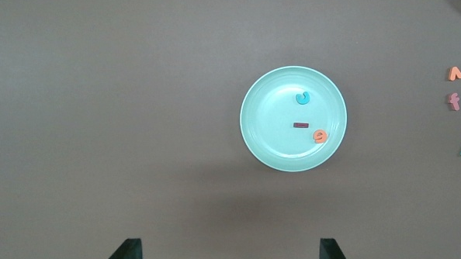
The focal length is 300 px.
What's the fingertip-to-target distance if the target is the green plate @ 287,147? Round it. Tell me briefly. I'd put it at 43 cm.
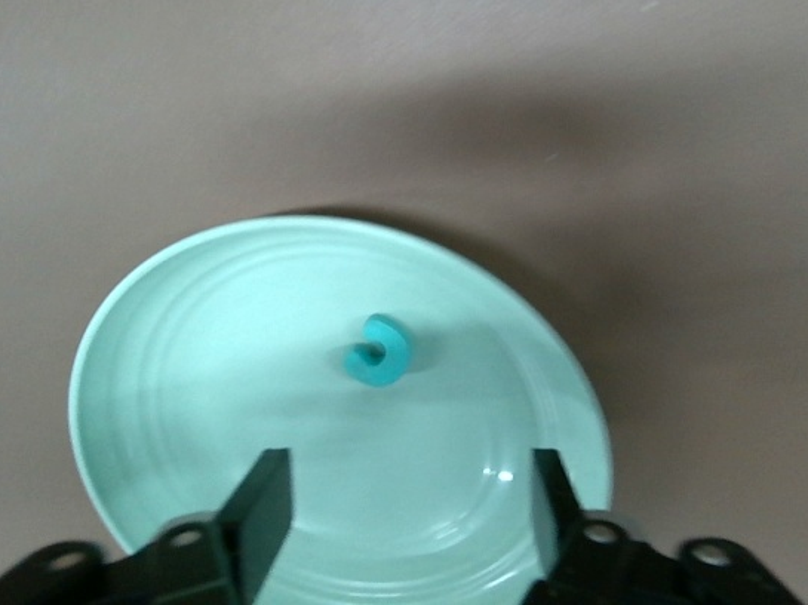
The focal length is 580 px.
What's the fingertip-to-target distance if the target is the green plate @ 209,359? Round it. Tell me briefly. I'd put it at 10 cm.
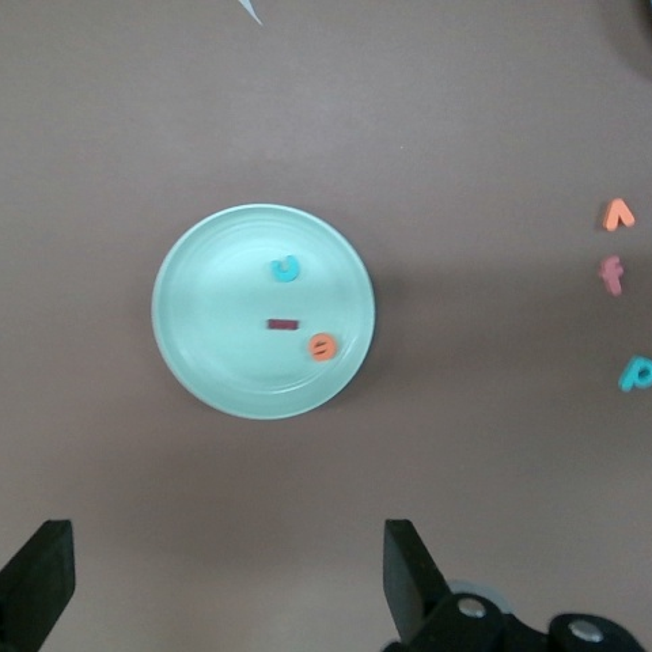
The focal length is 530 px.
What's the fingertip-to-target distance if the target is the green plate @ 219,288? Round it. Tell me briefly. I'd put it at 34 cm.
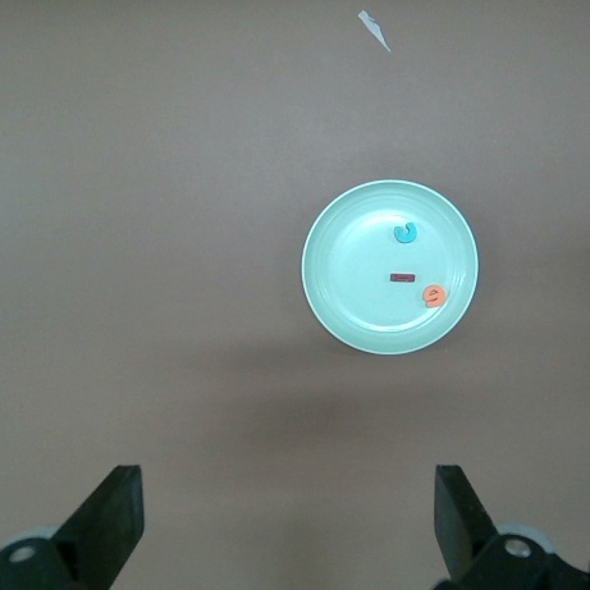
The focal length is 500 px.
What's the fingertip-to-target distance if the target is the green plate @ 361,241? Round it. Tell me briefly. I'd put it at 43 cm.
